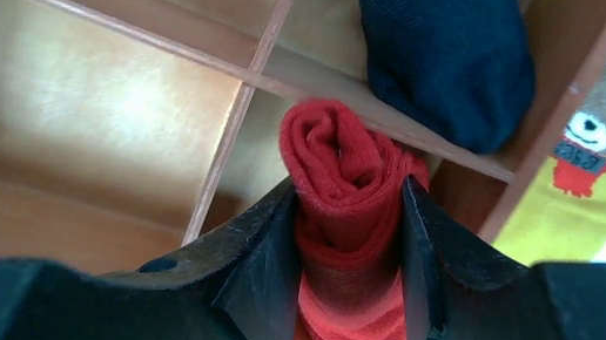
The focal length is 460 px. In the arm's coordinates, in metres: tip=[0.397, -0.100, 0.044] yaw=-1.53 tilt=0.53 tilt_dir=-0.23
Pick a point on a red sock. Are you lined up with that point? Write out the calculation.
Red sock: at (348, 169)
Spot straight below the gripper: (352, 183)
Gap right in the picture ~ -0.003 m
Gap up in the picture ~ 0.016 m
Picture right, in the arm's axes = (cos(yaw), sin(yaw)) = (cos(-1.53), sin(-1.53)) = (0.041, -0.999)
Picture up, in the arm's axes = (-sin(yaw), cos(yaw)) = (0.999, 0.041)
Move = gap right * picture right + gap up * picture up = -0.003 * (0.041, -0.999) + 0.016 * (0.999, 0.041) = (0.016, 0.004) m
Target = tip + move = (0.397, -0.100) + (0.016, 0.004) = (0.413, -0.096) m
Length of the move = sqrt(0.016**2 + 0.004**2) = 0.016 m
Lined up (within 0.02 m)? 0.016 < 0.02, so yes
